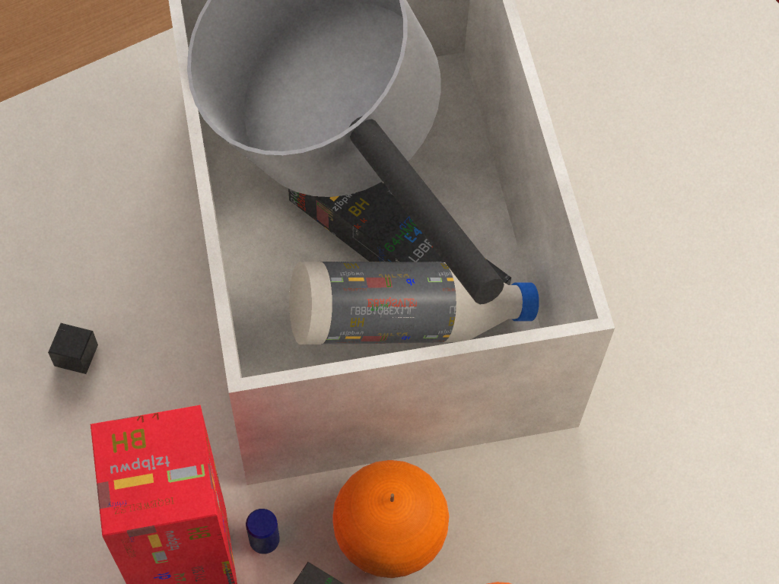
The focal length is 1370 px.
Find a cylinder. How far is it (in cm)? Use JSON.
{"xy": [262, 531], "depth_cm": 98.4}
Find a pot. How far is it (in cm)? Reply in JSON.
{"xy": [316, 94], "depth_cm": 107.6}
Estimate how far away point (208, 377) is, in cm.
108.2
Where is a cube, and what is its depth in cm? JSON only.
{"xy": [73, 348], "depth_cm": 106.2}
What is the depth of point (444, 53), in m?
1.233
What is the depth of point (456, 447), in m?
1.056
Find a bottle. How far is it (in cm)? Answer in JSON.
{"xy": [395, 303], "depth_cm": 99.2}
